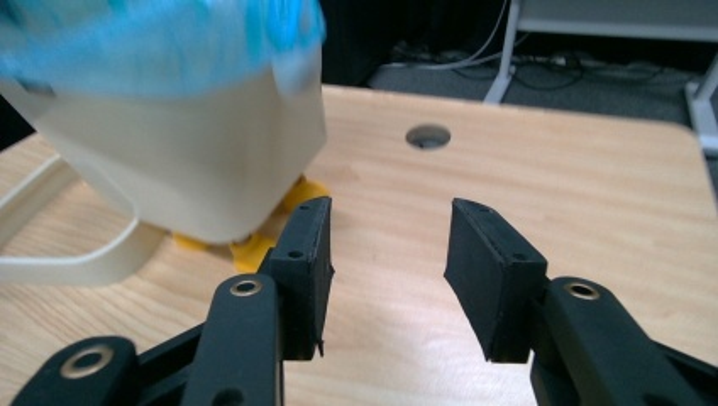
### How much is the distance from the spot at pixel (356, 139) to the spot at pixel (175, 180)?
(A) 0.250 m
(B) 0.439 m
(A)

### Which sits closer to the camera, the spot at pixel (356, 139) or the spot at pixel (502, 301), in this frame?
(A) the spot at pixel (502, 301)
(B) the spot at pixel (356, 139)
(A)

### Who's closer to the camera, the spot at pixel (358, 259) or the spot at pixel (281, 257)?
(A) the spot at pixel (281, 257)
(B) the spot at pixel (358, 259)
(A)

